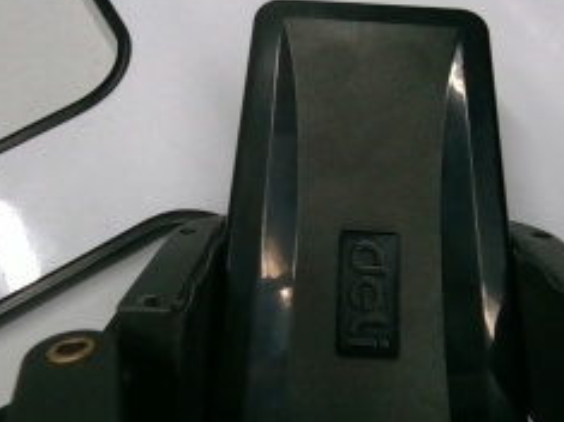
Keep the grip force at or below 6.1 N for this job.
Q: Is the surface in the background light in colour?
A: Yes
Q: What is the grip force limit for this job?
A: 6.1 N
Q: i need the depth for the spot at pixel column 361, row 252
Reply in plain English.
A: About 7.8 cm.
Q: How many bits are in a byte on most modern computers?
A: Eight
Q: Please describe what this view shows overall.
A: A dark, rounded rectangular object with a textured centre panel and a raised logo sits between two black gripper jaws. Behind it is a pale, shiny surface with curved black lines or edges on the left.
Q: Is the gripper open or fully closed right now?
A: Open, jaws apart
